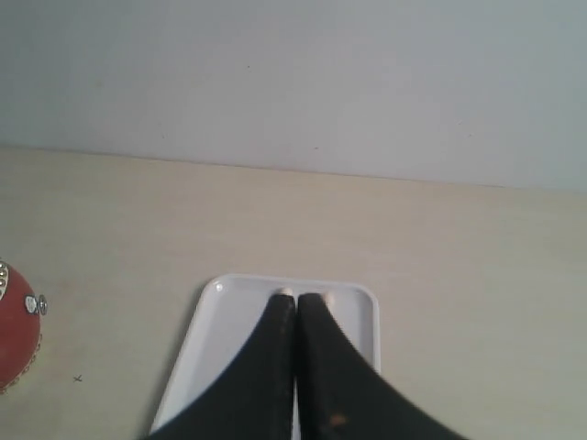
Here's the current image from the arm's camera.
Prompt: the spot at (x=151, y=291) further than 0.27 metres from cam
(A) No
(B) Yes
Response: B

